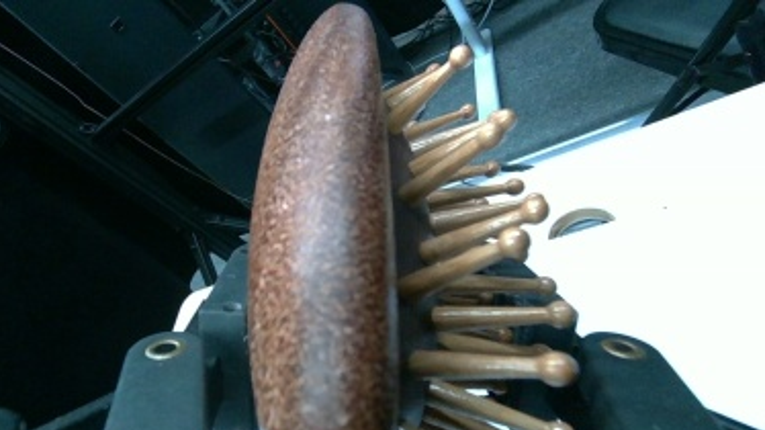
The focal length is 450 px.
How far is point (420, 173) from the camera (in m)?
0.080
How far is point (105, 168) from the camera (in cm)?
133.9
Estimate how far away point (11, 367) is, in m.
1.142
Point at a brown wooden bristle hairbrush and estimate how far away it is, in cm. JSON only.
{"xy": [381, 336], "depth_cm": 5.3}
